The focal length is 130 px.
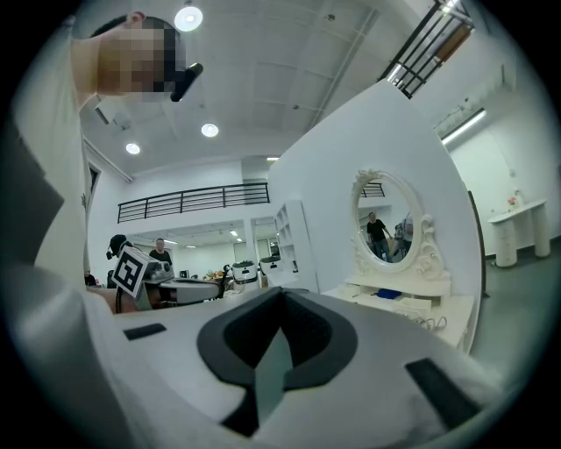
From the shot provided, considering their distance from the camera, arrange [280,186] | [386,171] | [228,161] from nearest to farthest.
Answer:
[386,171] < [280,186] < [228,161]

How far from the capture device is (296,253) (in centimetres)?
180.2

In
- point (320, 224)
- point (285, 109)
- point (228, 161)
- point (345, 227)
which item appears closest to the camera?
point (345, 227)

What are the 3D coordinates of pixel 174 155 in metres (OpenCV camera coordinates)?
(-3.902, -2.426, 3.784)

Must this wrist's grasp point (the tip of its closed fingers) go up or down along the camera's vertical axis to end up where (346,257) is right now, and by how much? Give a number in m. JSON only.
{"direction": "down", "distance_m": 0.272}

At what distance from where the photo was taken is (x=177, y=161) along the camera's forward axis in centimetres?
382.2

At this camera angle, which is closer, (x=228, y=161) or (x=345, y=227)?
(x=345, y=227)

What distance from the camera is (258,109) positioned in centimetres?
358.0

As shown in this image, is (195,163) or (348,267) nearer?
(348,267)

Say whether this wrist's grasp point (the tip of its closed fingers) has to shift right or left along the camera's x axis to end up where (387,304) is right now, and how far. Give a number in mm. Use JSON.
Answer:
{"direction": "right", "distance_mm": 597}

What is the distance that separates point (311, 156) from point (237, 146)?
3.94 metres

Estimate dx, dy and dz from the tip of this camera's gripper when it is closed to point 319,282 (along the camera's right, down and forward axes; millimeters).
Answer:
(534, 792, 1595)

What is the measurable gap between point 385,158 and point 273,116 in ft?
15.64

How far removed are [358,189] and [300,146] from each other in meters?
1.25

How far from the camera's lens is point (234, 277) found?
113.52 inches

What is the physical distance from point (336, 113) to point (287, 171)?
1.54 meters

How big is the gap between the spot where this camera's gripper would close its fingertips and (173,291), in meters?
0.19

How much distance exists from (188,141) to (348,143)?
552.3 cm

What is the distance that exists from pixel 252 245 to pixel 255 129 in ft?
13.87

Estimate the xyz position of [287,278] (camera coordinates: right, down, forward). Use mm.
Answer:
(100, 863, 1925)

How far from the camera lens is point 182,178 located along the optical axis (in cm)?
403.2

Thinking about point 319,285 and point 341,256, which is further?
point 319,285

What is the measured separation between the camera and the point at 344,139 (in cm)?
92.4

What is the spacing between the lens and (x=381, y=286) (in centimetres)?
63.4

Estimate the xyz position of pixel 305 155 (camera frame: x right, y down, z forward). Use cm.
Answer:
(32.2, -88.5, 165.1)

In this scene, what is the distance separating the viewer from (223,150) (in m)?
4.20

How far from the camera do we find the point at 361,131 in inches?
29.48
